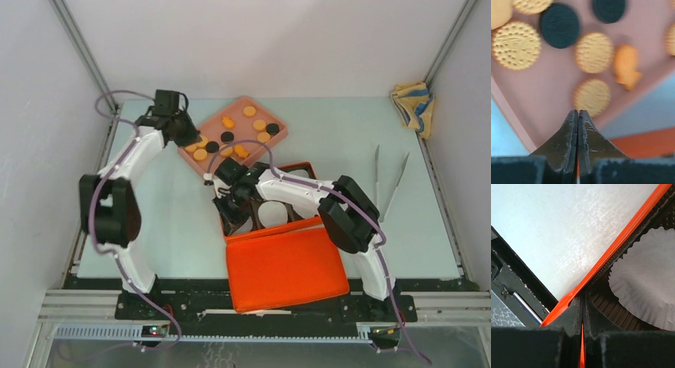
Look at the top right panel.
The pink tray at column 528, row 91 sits 0.25 meters from the camera.
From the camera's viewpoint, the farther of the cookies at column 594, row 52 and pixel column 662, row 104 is pixel column 662, row 104.
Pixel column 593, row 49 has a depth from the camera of 0.26 meters.
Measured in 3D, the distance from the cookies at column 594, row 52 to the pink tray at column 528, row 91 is 0.08 meters.
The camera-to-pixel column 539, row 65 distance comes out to 0.25 meters.
